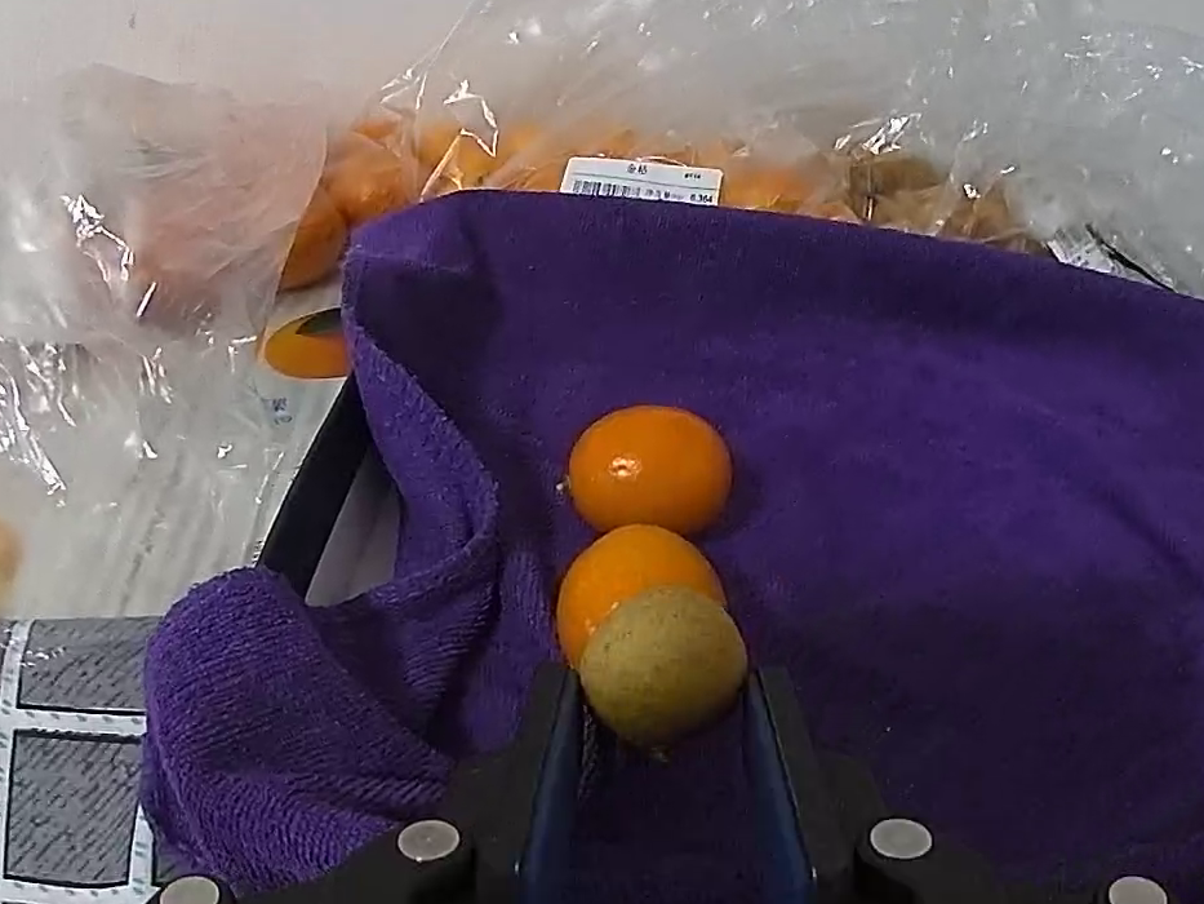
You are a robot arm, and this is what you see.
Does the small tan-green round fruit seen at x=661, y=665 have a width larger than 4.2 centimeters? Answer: no
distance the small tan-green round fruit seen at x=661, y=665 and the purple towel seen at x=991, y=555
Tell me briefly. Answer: Somewhere around 11.6 centimeters.
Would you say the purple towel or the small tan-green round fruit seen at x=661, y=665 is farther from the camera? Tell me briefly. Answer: The farther one is the purple towel.
